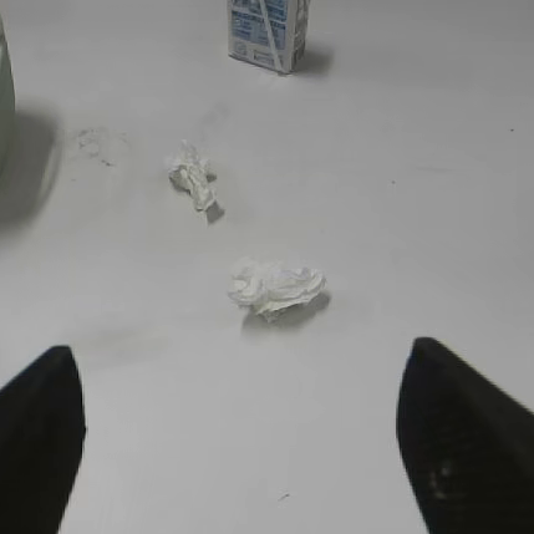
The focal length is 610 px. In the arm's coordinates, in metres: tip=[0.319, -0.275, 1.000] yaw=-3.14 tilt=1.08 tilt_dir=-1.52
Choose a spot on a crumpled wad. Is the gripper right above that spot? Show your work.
Crumpled wad: at (275, 288)
Going straight down, the gripper lands: below the image
Offset right in the image ≈ 0.006 m
Offset up in the image ≈ 0.161 m
Image right, in the arm's axes = (cos(yaw), sin(yaw)) = (cos(-3.14), sin(-3.14)) = (-1.000, -0.002)
Image up, in the arm's axes = (-sin(yaw), cos(yaw)) = (0.002, -1.000)
Move = offset right × image right + offset up × image up = 0.006 × (-1.000, -0.002) + 0.161 × (0.002, -1.000) = (-0.006, -0.161) m
Goal = tip + move = (0.319, -0.275) + (-0.006, -0.161) = (0.313, -0.436) m
Length of the move = √((-0.006)² + (-0.161)²) = 0.161 m
Lined up (within 0.02 m)? 0.161 ≥ 0.02, so no
